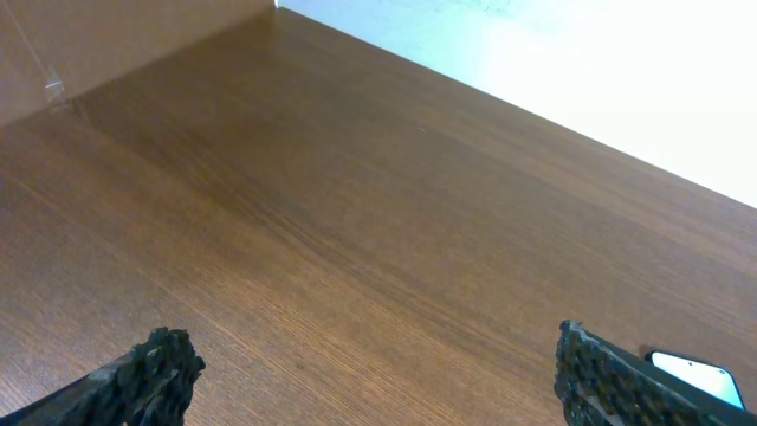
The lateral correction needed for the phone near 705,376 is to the right.
